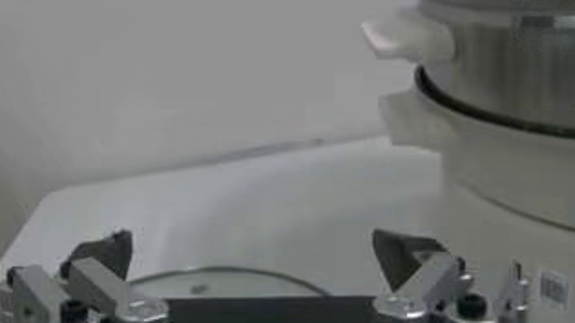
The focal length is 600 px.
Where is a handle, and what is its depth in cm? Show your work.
Pixel: (409, 37)
Edges: (365, 35), (451, 35)
Span in the image = 451 - 365 = 86 px
Real span ≈ 5.5 cm
Depth = focal length × real span / span in the image = 600 × 5.5 / 86 = 38.4 cm
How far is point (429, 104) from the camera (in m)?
0.374
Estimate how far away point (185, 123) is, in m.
0.725
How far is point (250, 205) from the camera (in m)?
0.607
